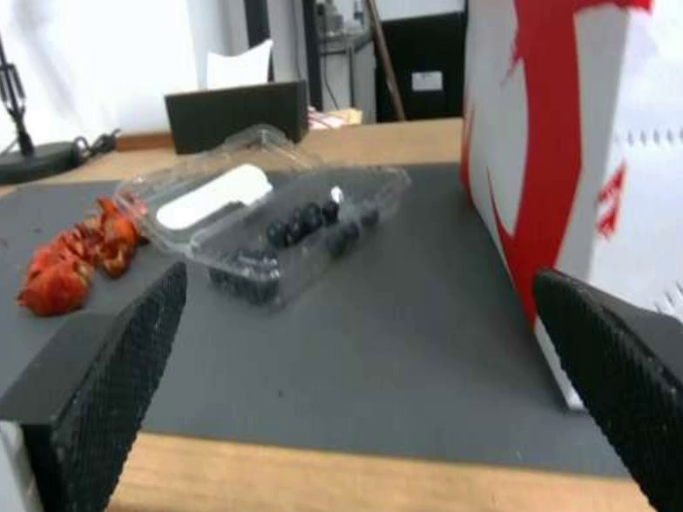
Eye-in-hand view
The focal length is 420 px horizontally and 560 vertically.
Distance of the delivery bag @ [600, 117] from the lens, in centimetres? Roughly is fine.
17 centimetres, roughly.

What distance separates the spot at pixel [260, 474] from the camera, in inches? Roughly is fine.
I'd say 8 inches.

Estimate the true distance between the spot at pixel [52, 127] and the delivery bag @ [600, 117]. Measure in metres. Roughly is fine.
About 1.03 metres.

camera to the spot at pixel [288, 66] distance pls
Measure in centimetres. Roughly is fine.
120 centimetres.

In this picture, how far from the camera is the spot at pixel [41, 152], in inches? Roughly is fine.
The camera is 29 inches from the spot at pixel [41, 152].

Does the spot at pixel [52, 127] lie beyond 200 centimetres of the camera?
Nope.

